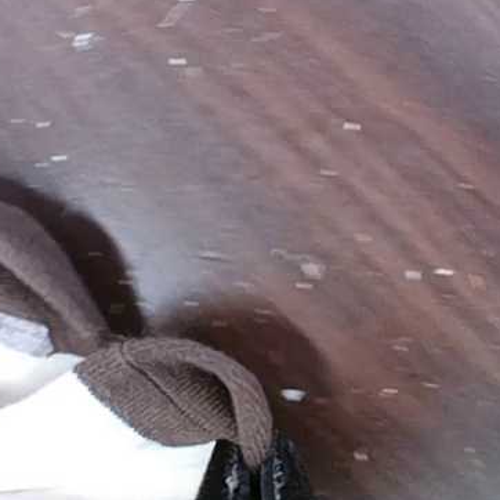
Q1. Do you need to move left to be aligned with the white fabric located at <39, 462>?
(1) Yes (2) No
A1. 1

